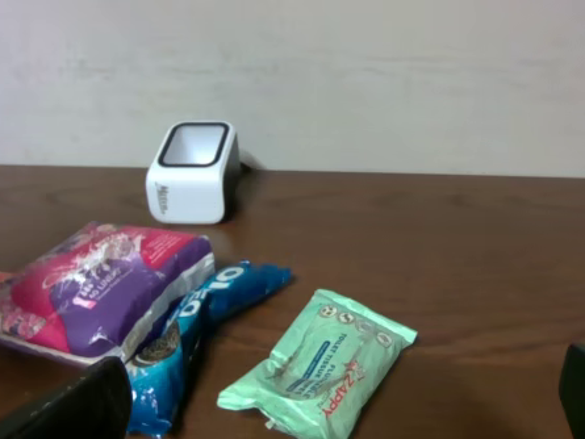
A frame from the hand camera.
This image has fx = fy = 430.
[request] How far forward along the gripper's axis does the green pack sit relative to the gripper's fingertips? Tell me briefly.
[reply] 0.124 m along the approach axis.
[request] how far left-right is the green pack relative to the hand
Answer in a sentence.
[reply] That's 0.017 m left.
